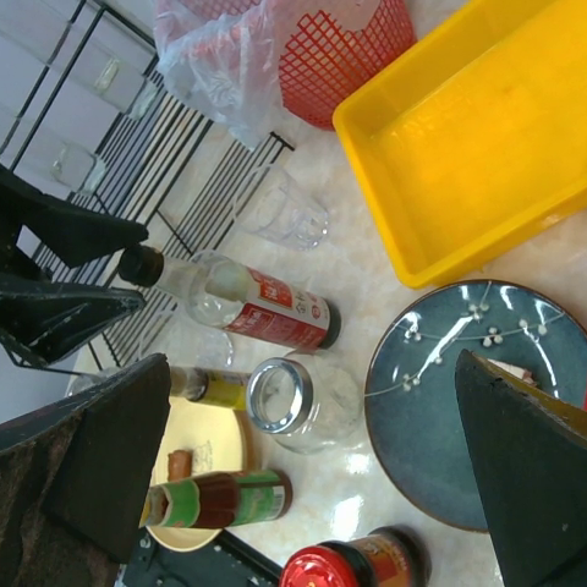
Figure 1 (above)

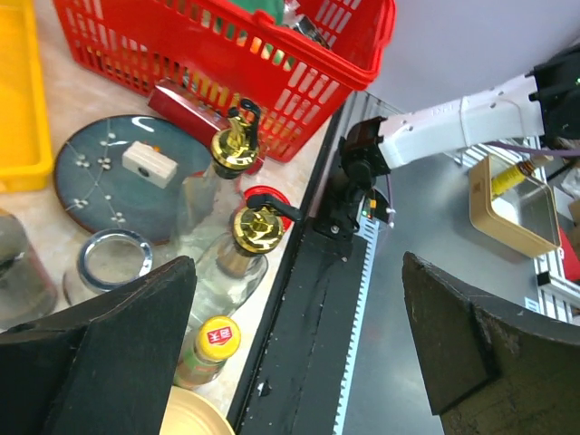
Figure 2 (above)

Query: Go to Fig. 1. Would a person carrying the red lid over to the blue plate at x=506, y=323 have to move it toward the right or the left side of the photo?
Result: right
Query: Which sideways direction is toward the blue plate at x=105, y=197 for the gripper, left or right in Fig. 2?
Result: left
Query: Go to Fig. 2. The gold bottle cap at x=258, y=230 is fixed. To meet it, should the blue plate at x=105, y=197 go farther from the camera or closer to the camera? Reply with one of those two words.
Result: closer
